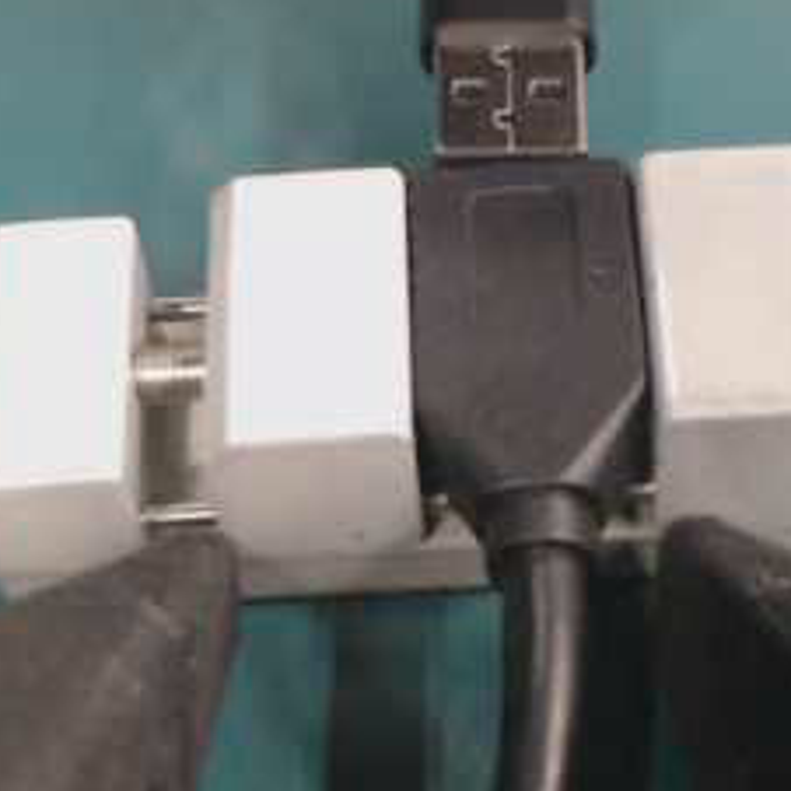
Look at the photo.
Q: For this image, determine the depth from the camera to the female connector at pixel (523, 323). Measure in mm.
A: 143 mm.
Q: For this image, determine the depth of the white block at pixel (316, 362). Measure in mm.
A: 137 mm.
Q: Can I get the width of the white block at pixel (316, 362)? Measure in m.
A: 0.013 m.
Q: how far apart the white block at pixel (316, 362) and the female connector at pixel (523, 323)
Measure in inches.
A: 0.6 in.
